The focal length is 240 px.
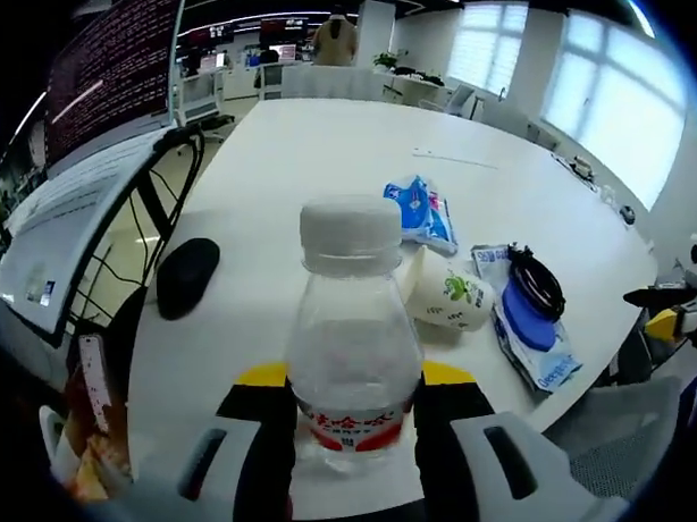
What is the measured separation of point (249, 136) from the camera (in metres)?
0.514

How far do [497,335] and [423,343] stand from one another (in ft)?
0.304

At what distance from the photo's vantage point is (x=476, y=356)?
0.668 feet

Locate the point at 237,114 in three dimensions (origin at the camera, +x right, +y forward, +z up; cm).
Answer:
(-176.7, 296.8, 230.5)

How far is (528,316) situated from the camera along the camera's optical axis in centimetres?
22.4

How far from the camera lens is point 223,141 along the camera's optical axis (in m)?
2.238

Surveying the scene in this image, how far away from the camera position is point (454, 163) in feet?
1.663

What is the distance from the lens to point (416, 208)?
32.7cm

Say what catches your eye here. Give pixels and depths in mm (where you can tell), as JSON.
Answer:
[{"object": "tipped paper cup", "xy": [445, 295], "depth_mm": 190}, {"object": "coiled black cable", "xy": [536, 281]}, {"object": "monitor", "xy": [76, 204]}, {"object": "blue-and-white pouch", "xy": [532, 329], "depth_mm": 212}, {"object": "blue tissue pack", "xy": [417, 207], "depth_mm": 327}, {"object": "black mouse", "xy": [186, 275], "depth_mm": 210}]

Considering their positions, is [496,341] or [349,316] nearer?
[349,316]

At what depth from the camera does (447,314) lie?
0.194 meters

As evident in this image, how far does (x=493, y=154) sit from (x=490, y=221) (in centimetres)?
45.3

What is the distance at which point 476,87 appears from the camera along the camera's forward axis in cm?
253.8

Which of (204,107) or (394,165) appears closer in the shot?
(394,165)

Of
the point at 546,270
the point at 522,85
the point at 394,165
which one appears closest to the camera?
the point at 546,270

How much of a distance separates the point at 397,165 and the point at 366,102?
0.632 metres

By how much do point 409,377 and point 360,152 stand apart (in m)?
0.480

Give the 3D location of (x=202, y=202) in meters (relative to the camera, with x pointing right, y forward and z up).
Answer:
(-0.234, 0.325, 0.093)
